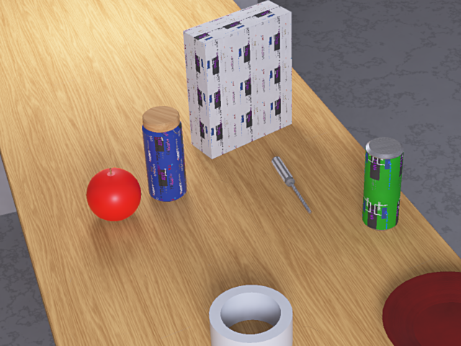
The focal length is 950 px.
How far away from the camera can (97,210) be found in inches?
55.02

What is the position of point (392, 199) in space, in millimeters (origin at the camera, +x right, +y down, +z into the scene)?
(232, 38, 1353)

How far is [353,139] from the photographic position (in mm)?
1590

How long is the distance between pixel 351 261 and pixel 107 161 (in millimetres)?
463

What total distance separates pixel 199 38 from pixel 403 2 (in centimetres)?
236.8

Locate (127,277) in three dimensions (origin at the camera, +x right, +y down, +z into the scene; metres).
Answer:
(-0.143, 0.146, 1.324)

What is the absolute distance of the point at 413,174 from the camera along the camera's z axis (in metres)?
2.72

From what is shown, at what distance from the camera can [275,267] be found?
4.364ft

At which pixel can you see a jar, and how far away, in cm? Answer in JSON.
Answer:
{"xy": [164, 153], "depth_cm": 140.8}

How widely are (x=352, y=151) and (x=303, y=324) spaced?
413mm

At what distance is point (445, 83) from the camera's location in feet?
10.29

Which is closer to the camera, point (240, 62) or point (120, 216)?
point (120, 216)

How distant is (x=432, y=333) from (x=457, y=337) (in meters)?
0.03

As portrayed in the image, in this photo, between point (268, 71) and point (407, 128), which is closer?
point (268, 71)

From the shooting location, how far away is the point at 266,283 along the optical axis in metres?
1.30

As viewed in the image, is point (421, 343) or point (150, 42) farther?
point (150, 42)

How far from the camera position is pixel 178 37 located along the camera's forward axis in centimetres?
192.8

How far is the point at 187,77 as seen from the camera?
1521 millimetres
